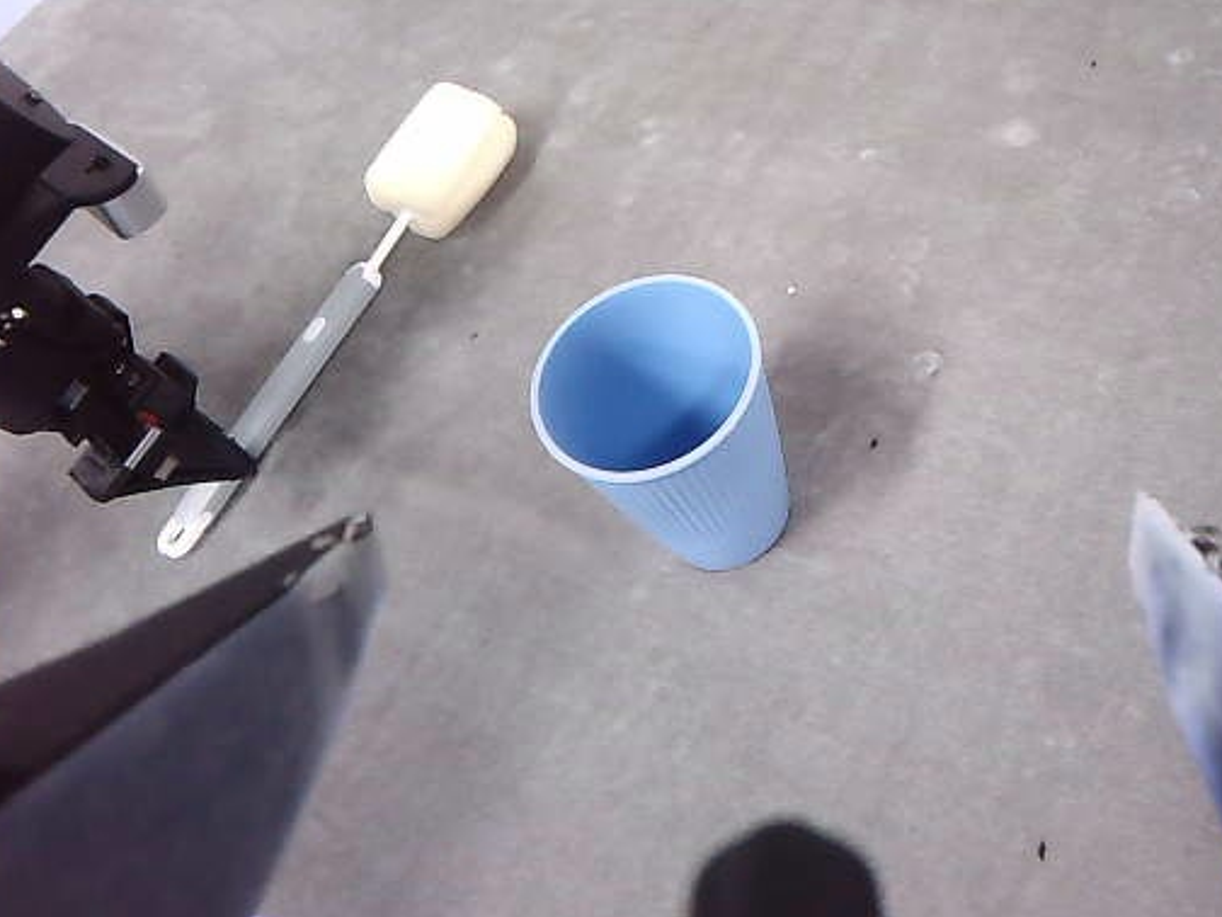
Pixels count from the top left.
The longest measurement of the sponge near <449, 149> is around 8cm.
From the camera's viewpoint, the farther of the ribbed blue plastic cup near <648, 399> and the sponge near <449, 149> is the sponge.
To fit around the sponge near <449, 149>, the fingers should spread 5cm.
